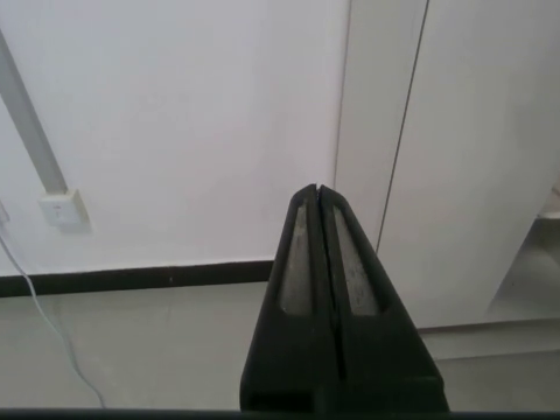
<question>Which of pixel (552, 392) and pixel (76, 83) is the camera farther from?</question>
<answer>pixel (552, 392)</answer>
<question>Which of pixel (180, 19) and pixel (15, 172) is the camera farther from?</question>
<answer>pixel (15, 172)</answer>
<question>Which of pixel (429, 138) and pixel (75, 98) is the camera farther from?</question>
<answer>pixel (75, 98)</answer>
<question>Distance of pixel (126, 125) from camera < 27 centimeters? Write 1 for yes and 0 for no.</question>
<answer>0</answer>
